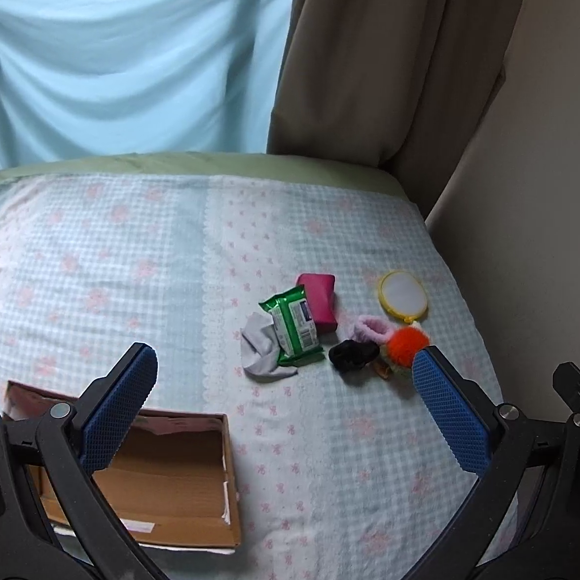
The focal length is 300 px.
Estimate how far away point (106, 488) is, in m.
0.278
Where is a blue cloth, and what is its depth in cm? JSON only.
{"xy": [79, 57], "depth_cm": 61.0}
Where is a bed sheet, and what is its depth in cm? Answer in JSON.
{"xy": [32, 280], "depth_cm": 44.7}
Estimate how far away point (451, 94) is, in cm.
64.8
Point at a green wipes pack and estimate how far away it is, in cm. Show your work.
Location: (295, 329)
Opposite edges: (281, 293), (300, 359)
Size in the image = √((300 − 281)² + (359 − 293)²) = 69 px
Real size ≈ 11.0 cm
Distance = focal length × real size ÷ size in the image = 300 × 11.0 ÷ 69 = 47.8 cm
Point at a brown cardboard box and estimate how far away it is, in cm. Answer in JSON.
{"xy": [169, 487], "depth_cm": 30.7}
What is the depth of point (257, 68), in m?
0.792
